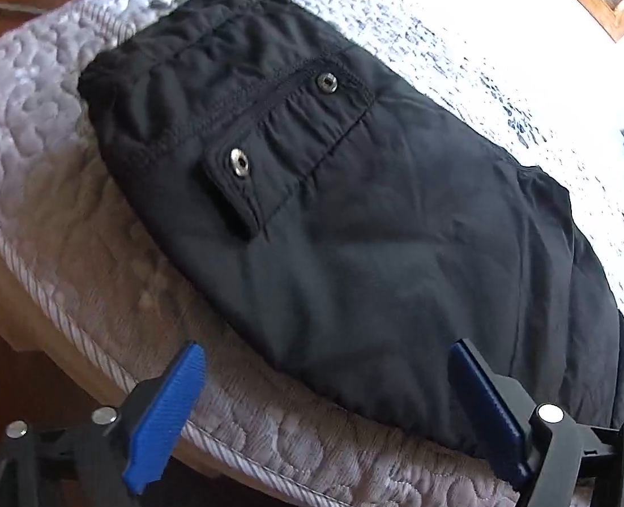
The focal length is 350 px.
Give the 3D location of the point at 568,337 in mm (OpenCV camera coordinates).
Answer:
(212, 71, 226)

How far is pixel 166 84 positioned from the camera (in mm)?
155

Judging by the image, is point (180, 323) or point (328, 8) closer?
point (180, 323)

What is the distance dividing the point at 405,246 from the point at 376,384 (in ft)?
0.27

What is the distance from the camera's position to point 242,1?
0.647 ft

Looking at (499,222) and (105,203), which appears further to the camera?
(499,222)

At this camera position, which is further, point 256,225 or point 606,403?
point 606,403

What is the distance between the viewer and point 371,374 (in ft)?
0.53

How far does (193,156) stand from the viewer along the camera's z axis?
0.488 feet

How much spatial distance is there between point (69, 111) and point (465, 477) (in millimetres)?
376

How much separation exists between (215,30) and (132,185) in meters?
0.12

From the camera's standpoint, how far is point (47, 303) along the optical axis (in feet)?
0.49

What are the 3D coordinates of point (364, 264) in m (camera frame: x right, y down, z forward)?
(0.028, 0.006, 0.186)

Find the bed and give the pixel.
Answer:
[21, 145]

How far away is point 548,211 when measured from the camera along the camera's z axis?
0.896 ft

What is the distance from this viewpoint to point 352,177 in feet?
0.64

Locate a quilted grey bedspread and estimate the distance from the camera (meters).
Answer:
[440, 27], 0.550 meters

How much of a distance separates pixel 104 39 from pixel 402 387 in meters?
0.34

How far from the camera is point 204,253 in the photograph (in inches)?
5.68
